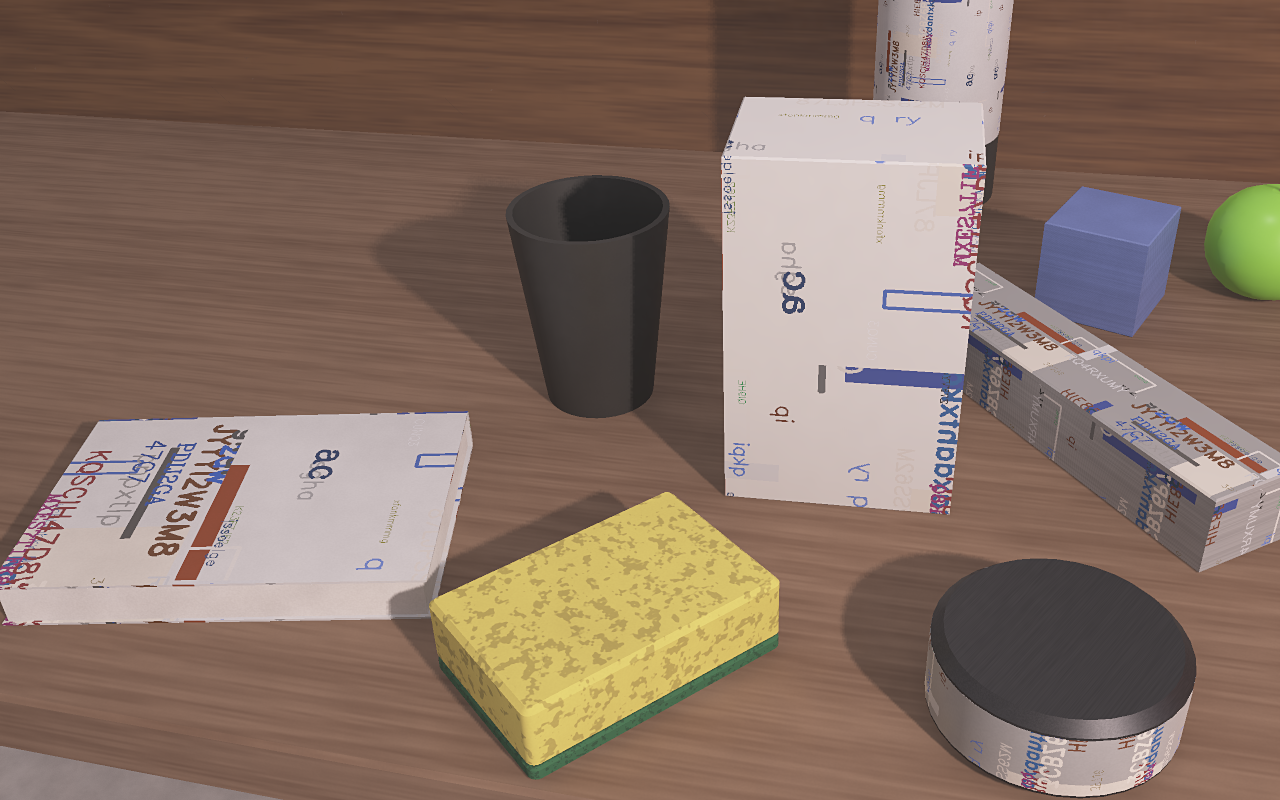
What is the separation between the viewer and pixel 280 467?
56.1cm

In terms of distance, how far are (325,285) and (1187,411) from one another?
46.1 centimetres

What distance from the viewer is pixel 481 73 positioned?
3.478 ft

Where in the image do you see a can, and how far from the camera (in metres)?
(1058, 677), 0.416 metres

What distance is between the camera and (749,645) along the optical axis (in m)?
0.471

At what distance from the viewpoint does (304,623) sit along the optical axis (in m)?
0.506

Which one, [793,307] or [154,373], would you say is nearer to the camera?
[793,307]

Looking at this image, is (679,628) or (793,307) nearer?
(679,628)

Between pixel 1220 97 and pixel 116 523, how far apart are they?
78.5 cm

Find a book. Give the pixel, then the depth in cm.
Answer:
(245, 521), 53.0 cm

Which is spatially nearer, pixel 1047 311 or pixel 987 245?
pixel 1047 311

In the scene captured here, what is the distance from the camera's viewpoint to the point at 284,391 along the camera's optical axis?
0.650 meters

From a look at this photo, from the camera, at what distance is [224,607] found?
50.6 centimetres

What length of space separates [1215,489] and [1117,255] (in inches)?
7.14

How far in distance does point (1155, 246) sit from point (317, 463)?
0.413 metres

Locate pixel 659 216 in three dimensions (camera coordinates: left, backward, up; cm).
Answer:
(-0.9, -57.5, 8.1)

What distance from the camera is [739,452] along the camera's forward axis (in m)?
0.547

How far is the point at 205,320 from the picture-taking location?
2.348 feet

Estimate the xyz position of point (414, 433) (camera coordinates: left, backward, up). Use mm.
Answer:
(100, -578, -15)
